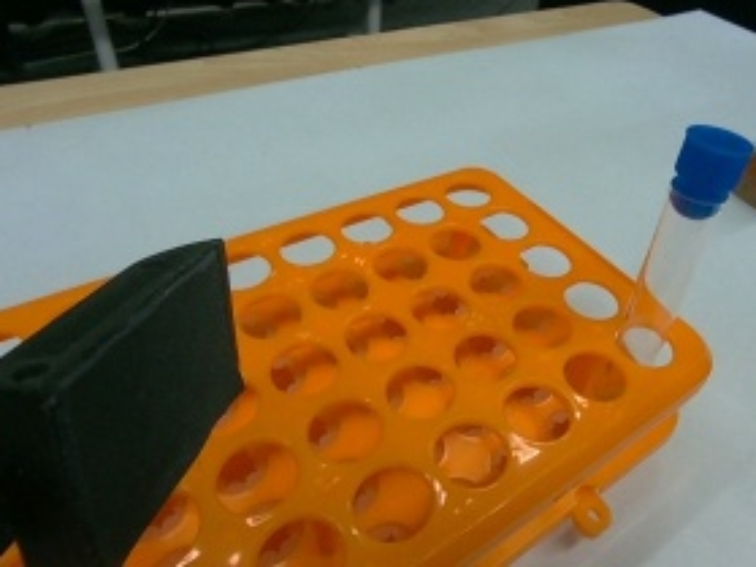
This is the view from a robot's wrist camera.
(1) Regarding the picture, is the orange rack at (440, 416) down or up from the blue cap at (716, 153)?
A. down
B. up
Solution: A
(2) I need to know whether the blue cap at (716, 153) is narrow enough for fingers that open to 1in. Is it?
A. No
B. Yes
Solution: B
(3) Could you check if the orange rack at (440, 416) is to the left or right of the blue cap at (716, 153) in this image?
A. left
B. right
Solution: A
